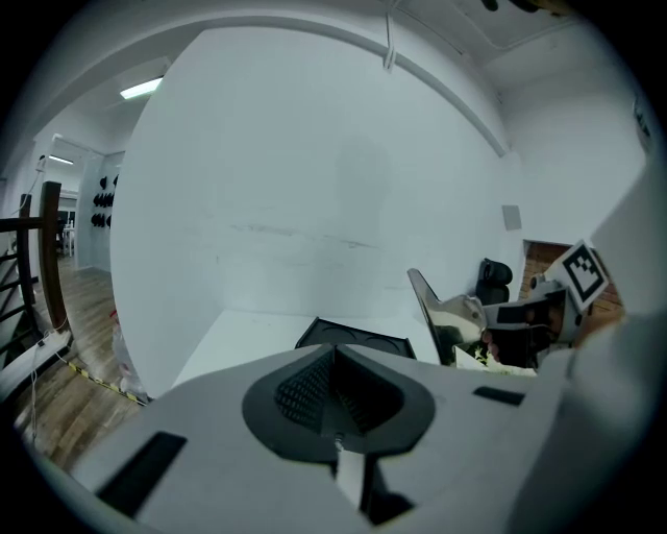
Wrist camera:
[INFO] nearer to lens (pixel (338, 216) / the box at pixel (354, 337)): the box at pixel (354, 337)
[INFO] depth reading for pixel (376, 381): 0.063 m
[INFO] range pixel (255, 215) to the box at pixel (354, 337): 0.453 m
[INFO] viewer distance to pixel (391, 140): 0.520 m
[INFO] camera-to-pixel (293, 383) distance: 0.062 m
